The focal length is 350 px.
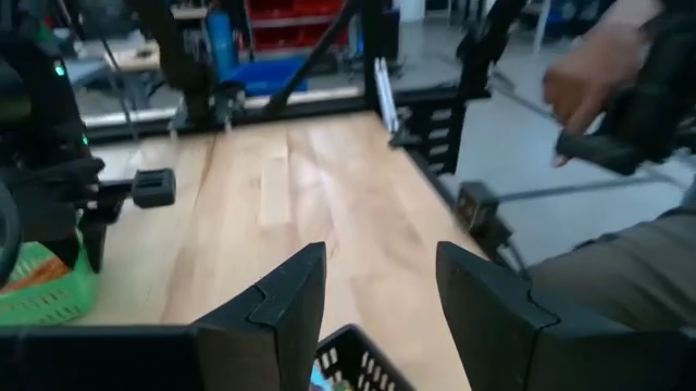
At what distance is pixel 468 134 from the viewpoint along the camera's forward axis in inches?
106.06

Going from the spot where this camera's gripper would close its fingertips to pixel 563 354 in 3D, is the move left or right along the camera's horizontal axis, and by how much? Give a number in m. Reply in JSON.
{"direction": "right", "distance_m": 0.022}

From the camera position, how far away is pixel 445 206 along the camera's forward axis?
1.527ft

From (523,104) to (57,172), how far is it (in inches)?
136.58

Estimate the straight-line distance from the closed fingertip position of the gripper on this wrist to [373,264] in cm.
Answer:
27.7

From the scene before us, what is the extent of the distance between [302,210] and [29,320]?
0.291 m

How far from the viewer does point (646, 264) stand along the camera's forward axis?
1.813ft

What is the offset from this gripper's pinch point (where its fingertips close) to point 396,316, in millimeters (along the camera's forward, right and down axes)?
(215, 32, 90)

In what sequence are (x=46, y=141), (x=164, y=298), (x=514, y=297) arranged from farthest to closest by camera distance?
1. (x=164, y=298)
2. (x=46, y=141)
3. (x=514, y=297)

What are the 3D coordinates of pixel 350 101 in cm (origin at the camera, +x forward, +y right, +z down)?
(78.0, -0.1, -21.5)

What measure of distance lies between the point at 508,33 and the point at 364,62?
0.302 metres

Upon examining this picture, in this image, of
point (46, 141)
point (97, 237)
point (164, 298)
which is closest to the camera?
point (46, 141)

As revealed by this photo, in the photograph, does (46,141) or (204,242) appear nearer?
(46,141)

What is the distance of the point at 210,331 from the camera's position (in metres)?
0.038

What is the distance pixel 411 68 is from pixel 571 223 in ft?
9.224

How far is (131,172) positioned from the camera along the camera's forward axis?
0.588 m

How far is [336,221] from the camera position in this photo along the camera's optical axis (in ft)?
1.475

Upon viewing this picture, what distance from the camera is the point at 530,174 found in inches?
84.71

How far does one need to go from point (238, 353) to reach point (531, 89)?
4031mm

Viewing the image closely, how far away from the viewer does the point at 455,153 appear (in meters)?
0.866

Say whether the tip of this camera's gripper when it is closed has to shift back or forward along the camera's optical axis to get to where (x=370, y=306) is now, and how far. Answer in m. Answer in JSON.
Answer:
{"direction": "forward", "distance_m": 0.225}

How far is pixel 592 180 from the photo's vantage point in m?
2.055

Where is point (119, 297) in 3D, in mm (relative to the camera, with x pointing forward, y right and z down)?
(358, -238, 101)

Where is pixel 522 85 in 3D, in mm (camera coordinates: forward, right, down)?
(3587, 1758, -1164)

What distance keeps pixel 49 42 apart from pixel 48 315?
0.242 meters

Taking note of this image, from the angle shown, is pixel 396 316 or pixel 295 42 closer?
pixel 396 316
